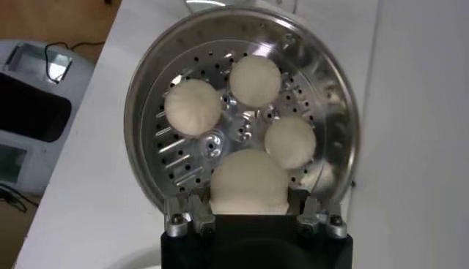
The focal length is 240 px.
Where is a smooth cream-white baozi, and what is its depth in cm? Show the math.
Pixel: (193, 104)
Edges: (168, 120), (217, 95)
Span in the image = √((217 - 168)² + (120 - 95)²) = 55 px
Actual span ≈ 7.4 cm
Distance = focal length · actual span / span in the image = 240 · 7.4 / 55 = 32.3 cm
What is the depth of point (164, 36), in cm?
28.2
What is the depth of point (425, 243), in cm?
56.5
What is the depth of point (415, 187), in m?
0.584
